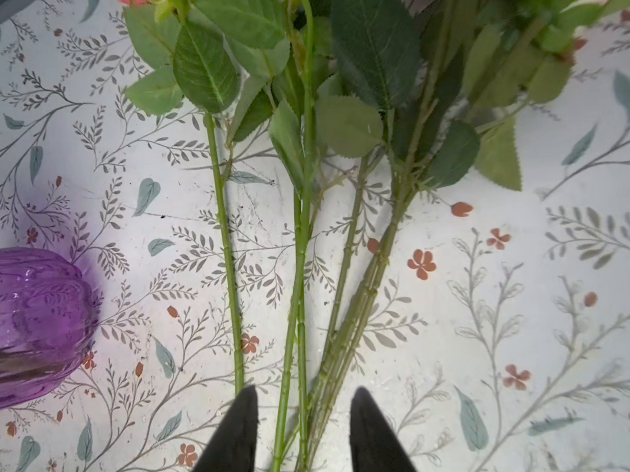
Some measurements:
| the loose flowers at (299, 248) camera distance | 0.188 meters |
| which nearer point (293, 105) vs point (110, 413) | Point (293, 105) |
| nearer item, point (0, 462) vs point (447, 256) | Point (447, 256) |
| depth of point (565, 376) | 0.179 meters |
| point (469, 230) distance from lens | 0.192 meters |
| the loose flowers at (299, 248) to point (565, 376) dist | 0.166 meters |
